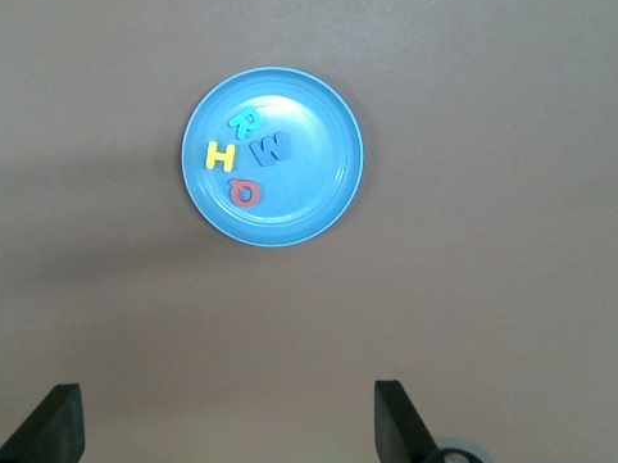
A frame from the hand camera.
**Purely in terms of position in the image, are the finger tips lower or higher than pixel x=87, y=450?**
Higher

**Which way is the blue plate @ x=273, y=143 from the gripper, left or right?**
Right

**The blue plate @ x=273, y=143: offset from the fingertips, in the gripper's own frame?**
2.6 centimeters to the right, 8.7 centimeters up, 39.8 centimeters forward

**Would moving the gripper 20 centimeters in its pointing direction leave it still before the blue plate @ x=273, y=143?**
Yes

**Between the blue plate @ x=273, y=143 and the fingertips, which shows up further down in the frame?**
The fingertips

